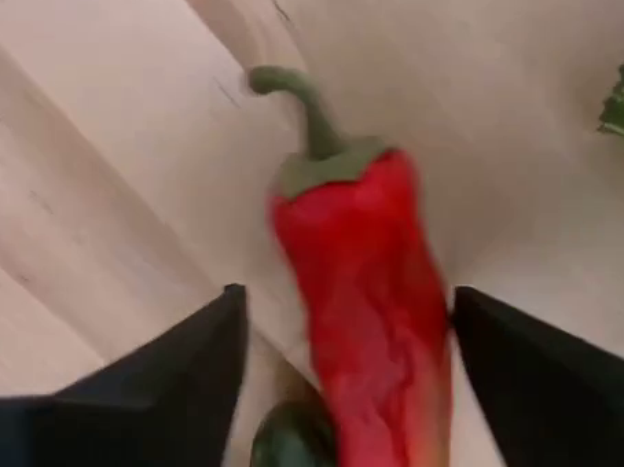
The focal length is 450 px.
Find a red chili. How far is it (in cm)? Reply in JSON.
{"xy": [344, 212], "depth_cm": 8.2}
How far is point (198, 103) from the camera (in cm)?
10.7
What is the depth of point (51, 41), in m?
0.105
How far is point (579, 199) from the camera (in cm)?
10.7
